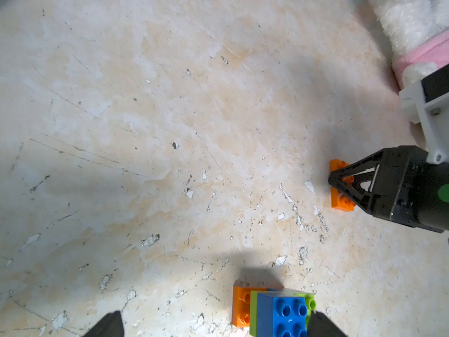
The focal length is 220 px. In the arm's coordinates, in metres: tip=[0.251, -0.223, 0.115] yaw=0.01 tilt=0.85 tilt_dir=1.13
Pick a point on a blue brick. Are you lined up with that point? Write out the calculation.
Blue brick: at (281, 313)
Spot straight below the gripper: (162, 295)
Gap right in the picture: about 0.070 m
Gap up in the picture: about -0.009 m
Picture right, in the arm's axes = (cos(yaw), sin(yaw)) = (cos(0.01), sin(0.01)) = (1.000, 0.010)
Picture up, in the arm's axes = (-sin(yaw), cos(yaw)) = (-0.010, 1.000)
Move = gap right * picture right + gap up * picture up = 0.070 * (1.000, 0.010) + (-0.009) * (-0.010, 1.000) = (0.070, -0.008) m
New position = tip + move = (0.251, -0.223) + (0.070, -0.008) = (0.321, -0.231) m
Length of the move = sqrt(0.070^2 + (-0.008)^2) = 0.070 m
Lined up (within 0.02 m)? 0.070 >= 0.02, so no
